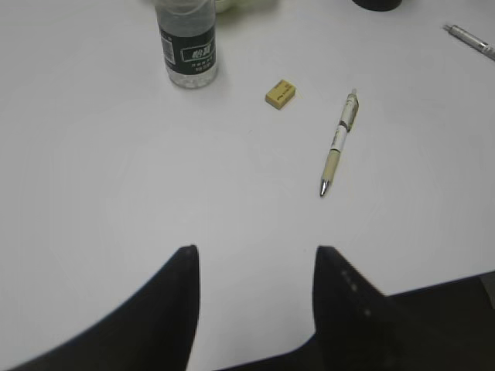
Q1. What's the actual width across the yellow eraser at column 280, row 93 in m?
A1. 0.023 m

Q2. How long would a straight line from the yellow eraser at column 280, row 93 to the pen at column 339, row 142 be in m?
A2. 0.089 m

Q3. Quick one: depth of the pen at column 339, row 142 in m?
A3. 0.403 m

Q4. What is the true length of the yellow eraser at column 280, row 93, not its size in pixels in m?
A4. 0.035 m

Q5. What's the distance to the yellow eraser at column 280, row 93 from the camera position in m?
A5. 0.432 m

